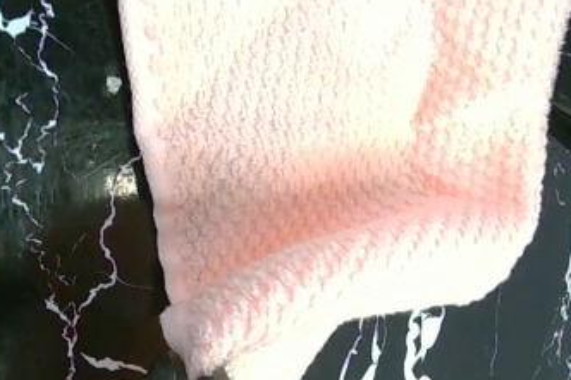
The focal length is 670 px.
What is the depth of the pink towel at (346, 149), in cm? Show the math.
Physical span ≈ 11.9 cm
Endpoints: (141, 149), (544, 149)
Span in the image = 544 - 141 = 403 px
Distance = focal length * physical span / span in the image = 670 * 11.9 / 403 = 19.8 cm
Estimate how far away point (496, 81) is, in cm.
20.0
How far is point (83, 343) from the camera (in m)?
0.187
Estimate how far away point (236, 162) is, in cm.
19.1
